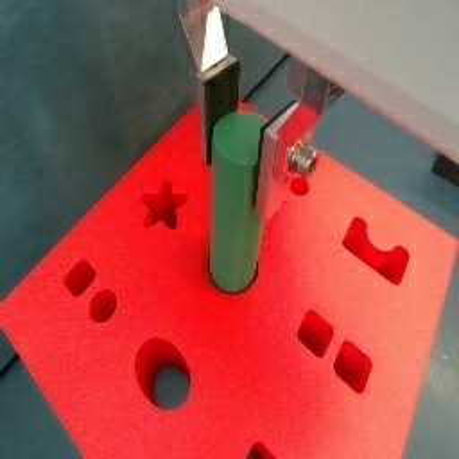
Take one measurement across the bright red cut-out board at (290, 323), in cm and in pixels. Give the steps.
Physical size ≈ 25.2 cm
Edge pixels: (47, 258), (428, 360)
Size in the image = √((428 − 47)² + (360 − 258)²) = 394 px
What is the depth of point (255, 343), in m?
0.170
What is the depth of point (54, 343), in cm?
17.1
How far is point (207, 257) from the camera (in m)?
0.197
